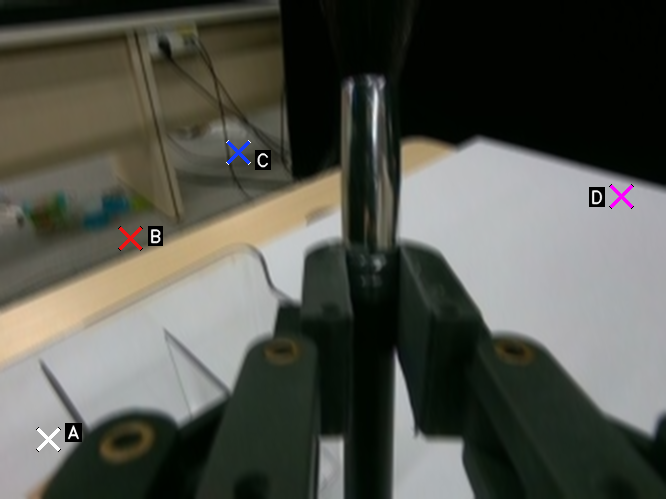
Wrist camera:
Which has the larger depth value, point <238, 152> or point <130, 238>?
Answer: Point <238, 152>
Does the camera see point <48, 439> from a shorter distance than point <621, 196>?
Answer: Yes
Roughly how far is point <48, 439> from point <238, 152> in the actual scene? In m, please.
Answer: 2.22 metres
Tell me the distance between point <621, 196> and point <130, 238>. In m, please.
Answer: 1.64 metres
